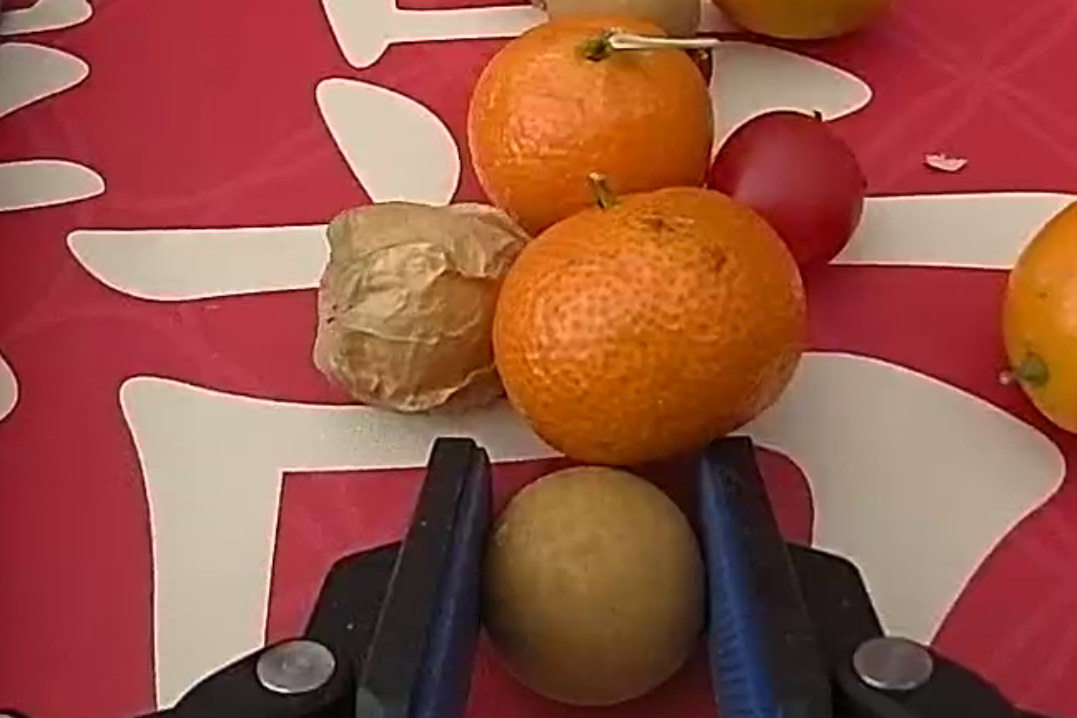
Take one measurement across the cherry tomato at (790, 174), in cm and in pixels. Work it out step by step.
True span ≈ 2.1 cm
Endpoints: (739, 128), (853, 230)
Span in pixels = √((853 − 739)² + (230 − 128)²) = 153 px
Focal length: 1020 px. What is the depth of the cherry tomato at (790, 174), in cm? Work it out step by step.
Distance from the camera = focal length × true span ÷ span in pixels = 1020 × 2.1 ÷ 153 = 14.0 cm
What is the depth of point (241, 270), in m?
0.152
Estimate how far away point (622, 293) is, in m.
0.108
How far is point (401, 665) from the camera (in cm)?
7.7
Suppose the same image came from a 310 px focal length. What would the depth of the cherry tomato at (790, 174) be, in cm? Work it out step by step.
Distance from the camera = focal length × true span ÷ span in pixels = 310 × 2.1 ÷ 153 = 4.3 cm
